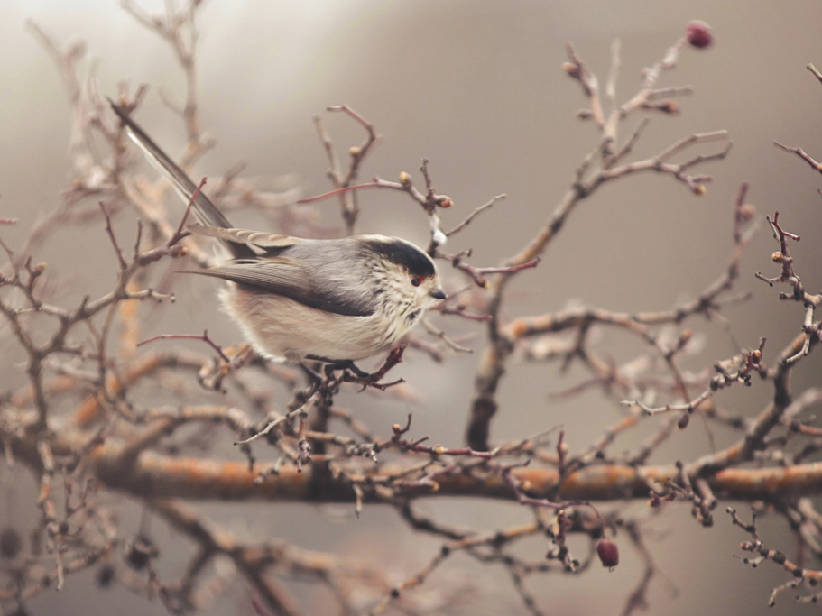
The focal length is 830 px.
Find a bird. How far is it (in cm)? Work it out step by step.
Location: (308, 279)
Endpoints: (109, 104), (405, 331)
Apparent size = sqrt((405 - 109)^2 + (331 - 104)^2) = 373 px
True size ≈ 12.0 cm
Depth = focal length * true size / apparent size = 830 * 12.0 / 373 = 26.7 cm
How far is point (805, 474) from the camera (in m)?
0.337
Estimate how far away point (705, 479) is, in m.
0.348
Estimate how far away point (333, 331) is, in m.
0.264
